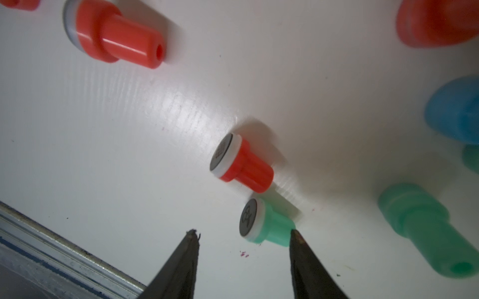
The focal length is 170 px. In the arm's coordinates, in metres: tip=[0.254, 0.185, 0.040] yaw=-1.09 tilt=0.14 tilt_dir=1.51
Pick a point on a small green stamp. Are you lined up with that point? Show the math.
Small green stamp: at (267, 222)
Where the gripper would land: (247, 220)
Gap right in the picture: about 0.013 m
Gap up in the picture: about 0.002 m
Picture right, in the arm's axes = (cos(yaw), sin(yaw)) = (cos(-1.09), sin(-1.09)) = (0.462, -0.887)
Picture up, in the arm's axes = (-sin(yaw), cos(yaw)) = (0.887, 0.462)
Move = gap right * picture right + gap up * picture up = 0.013 * (0.462, -0.887) + 0.002 * (0.887, 0.462) = (0.008, -0.011) m
New position = tip + move = (0.254, 0.185) + (0.008, -0.011) = (0.262, 0.174) m
Length of the move = sqrt(0.008^2 + (-0.011)^2) = 0.014 m
Lined up (within 0.02 m)? 0.014 < 0.02, so yes
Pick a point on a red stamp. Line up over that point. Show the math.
Red stamp: at (242, 165)
Where the gripper would land: (247, 220)
Gap right in the picture: about -0.003 m
Gap up in the picture: about 0.039 m
Picture right, in the arm's axes = (cos(yaw), sin(yaw)) = (cos(-1.09), sin(-1.09)) = (0.462, -0.887)
Picture up, in the arm's axes = (-sin(yaw), cos(yaw)) = (0.887, 0.462)
Move = gap right * picture right + gap up * picture up = -0.003 * (0.462, -0.887) + 0.039 * (0.887, 0.462) = (0.033, 0.021) m
New position = tip + move = (0.254, 0.185) + (0.033, 0.021) = (0.287, 0.206) m
Length of the move = sqrt(0.033^2 + 0.021^2) = 0.039 m
Lined up to begin with (within 0.02 m)? 0.039 >= 0.02, so no
